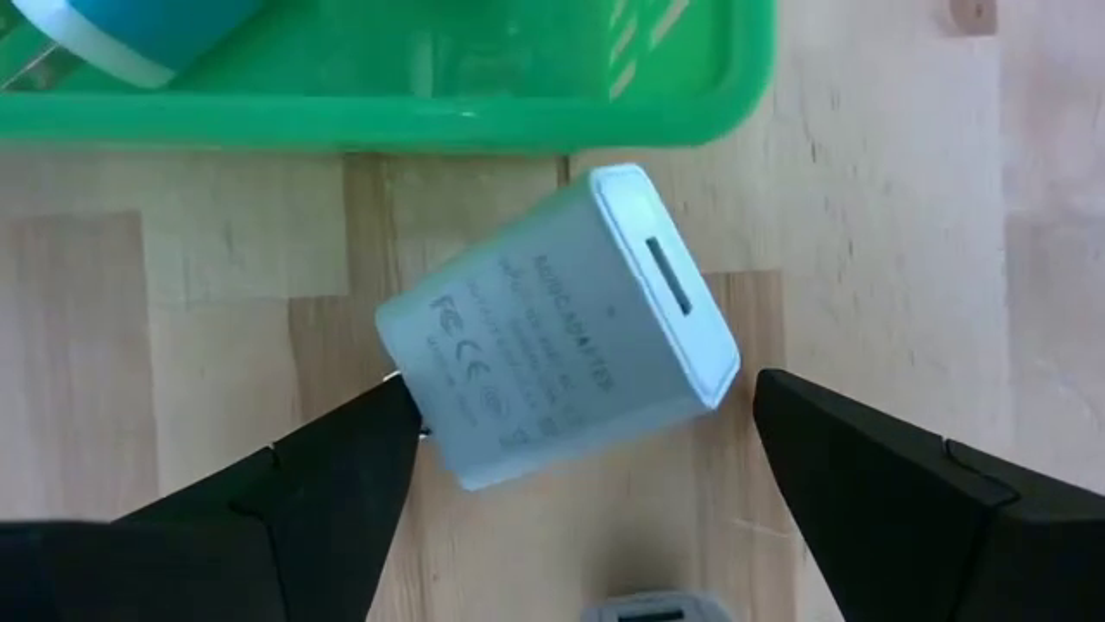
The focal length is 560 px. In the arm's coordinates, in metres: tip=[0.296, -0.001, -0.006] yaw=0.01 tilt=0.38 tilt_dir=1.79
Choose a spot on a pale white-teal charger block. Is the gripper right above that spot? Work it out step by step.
Pale white-teal charger block: pixel (555, 330)
Where the gripper would land: (603, 404)
Offset right in the picture ≈ -0.007 m
Offset up in the picture ≈ 0.014 m
Picture right, in the arm's axes = (cos(yaw), sin(yaw)) = (cos(0.01), sin(0.01)) = (1.000, 0.010)
Picture up, in the arm's axes = (-sin(yaw), cos(yaw)) = (-0.010, 1.000)
Move = offset right × picture right + offset up × picture up = -0.007 × (1.000, 0.010) + 0.014 × (-0.010, 1.000) = (-0.007, 0.014) m
New position = tip + move = (0.296, -0.001) + (-0.007, 0.014) = (0.289, 0.013) m
Distance to move = √((-0.007)² + 0.014²) = 0.016 m
Lined up (within 0.02 m)? 0.016 < 0.02, so yes
